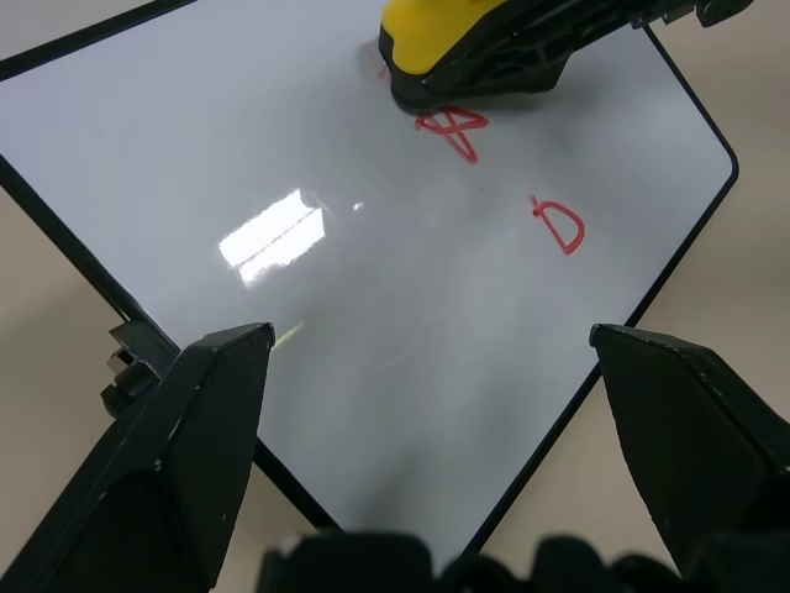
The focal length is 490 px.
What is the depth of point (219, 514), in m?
0.07
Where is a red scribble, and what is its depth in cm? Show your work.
Pixel: (541, 206)
Edges: (544, 201), (579, 244)
Apparent size = √((579 - 544)² + (244 - 201)²) = 55 px
Actual size ≈ 2.1 cm
Distance = focal length · actual size / apparent size = 490 · 2.1 / 55 = 18.7 cm
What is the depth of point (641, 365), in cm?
8.7
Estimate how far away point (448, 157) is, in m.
0.17
